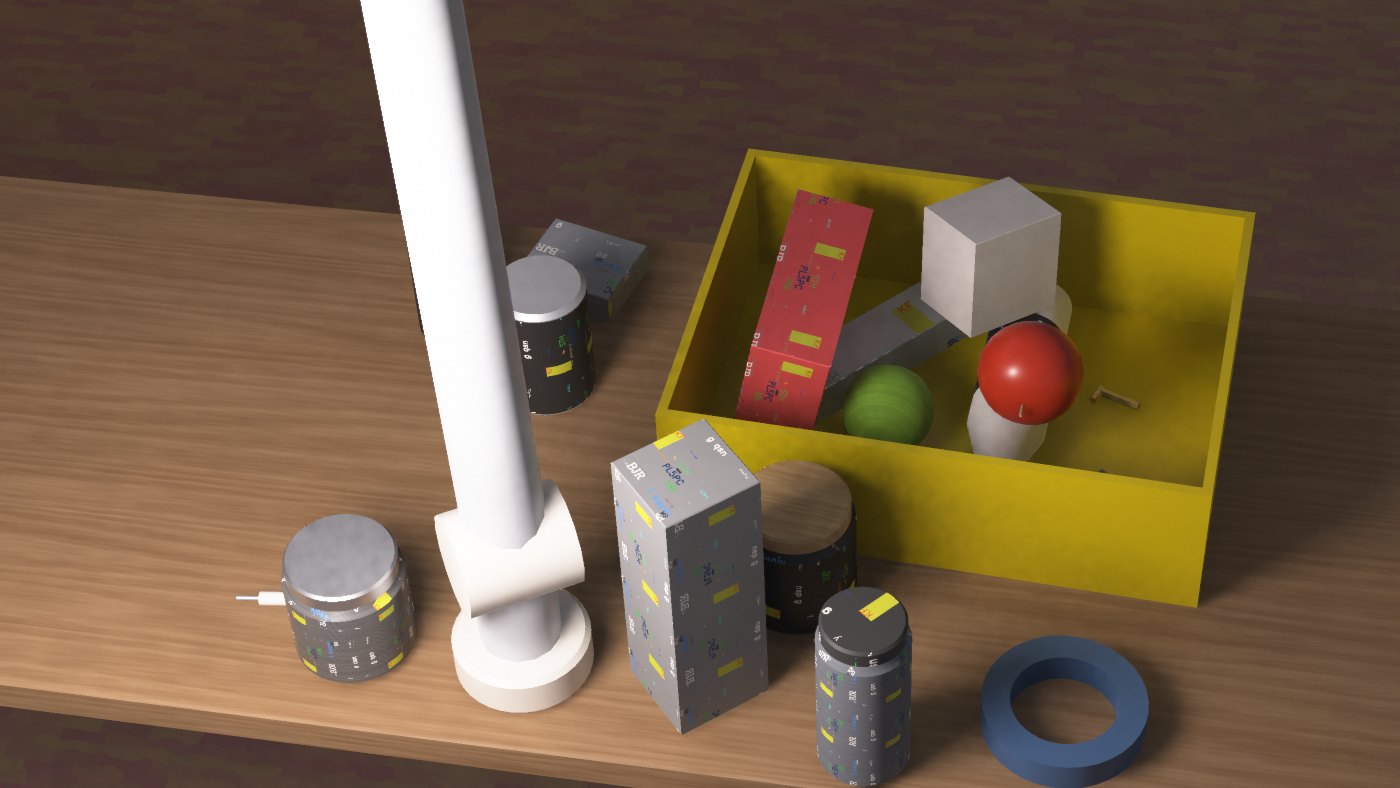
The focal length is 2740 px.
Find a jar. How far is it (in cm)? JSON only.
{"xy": [863, 686], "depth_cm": 180.2}
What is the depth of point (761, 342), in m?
2.003
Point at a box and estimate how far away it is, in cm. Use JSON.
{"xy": [599, 264], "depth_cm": 222.8}
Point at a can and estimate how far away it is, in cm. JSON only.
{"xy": [553, 332], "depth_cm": 208.2}
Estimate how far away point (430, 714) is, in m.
1.948
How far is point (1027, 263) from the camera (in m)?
2.078
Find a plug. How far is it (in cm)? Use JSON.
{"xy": [265, 598], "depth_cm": 201.9}
